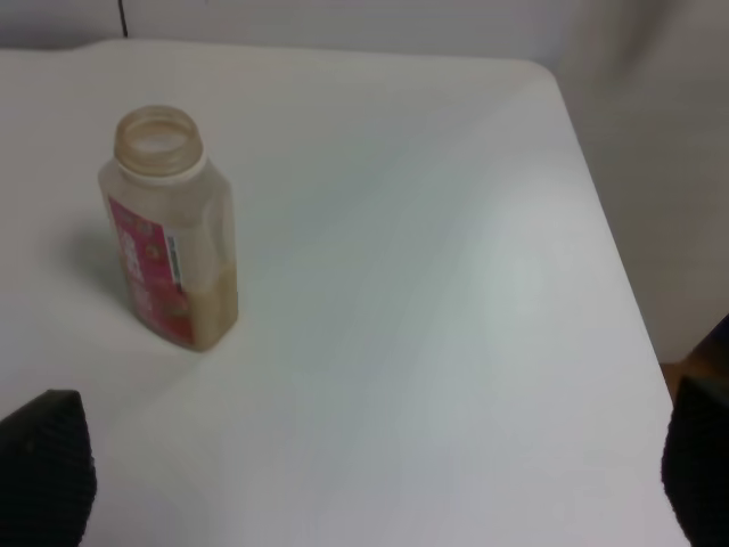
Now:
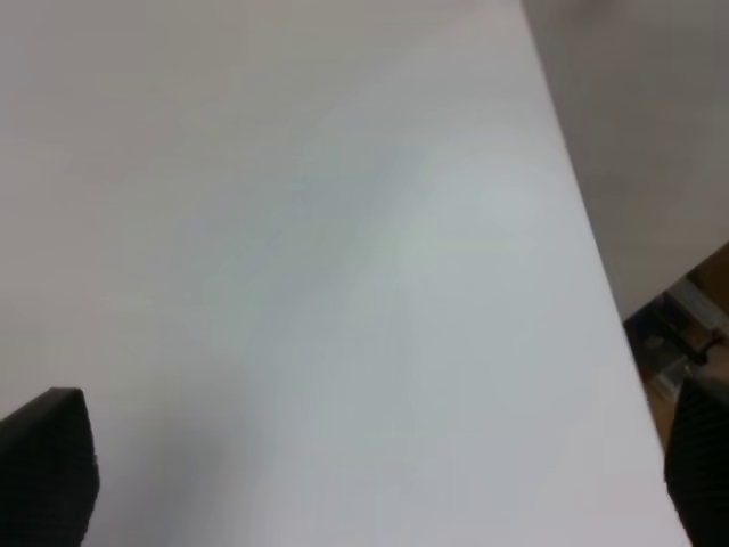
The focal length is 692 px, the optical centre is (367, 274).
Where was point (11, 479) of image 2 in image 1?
on the gripper
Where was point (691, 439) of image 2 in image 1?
on the gripper
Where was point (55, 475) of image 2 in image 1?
on the gripper
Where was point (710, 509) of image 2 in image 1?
on the gripper
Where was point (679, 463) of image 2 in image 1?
on the gripper
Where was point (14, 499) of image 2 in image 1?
on the gripper
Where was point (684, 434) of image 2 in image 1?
on the gripper
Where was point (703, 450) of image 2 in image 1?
on the gripper
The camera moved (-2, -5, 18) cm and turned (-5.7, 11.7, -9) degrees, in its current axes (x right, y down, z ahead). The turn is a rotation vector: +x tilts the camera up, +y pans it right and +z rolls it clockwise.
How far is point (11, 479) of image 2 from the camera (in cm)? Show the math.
Match in image 1: it moves with the camera, so can't triangulate
Depth by eye ≈ 9.3 cm
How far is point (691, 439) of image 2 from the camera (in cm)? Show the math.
Match in image 1: it moves with the camera, so can't triangulate
Depth by eye ≈ 11.5 cm
